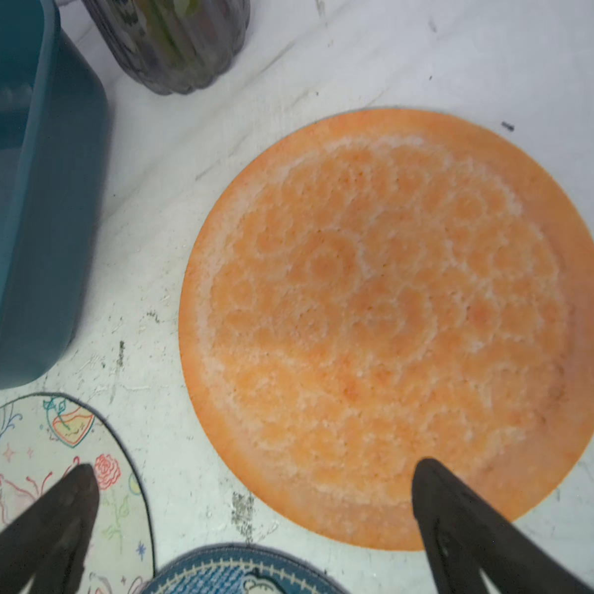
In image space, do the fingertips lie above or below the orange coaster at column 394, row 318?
below
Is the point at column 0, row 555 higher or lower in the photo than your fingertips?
lower
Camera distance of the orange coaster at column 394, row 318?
about 18 cm
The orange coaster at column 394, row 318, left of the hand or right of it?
right
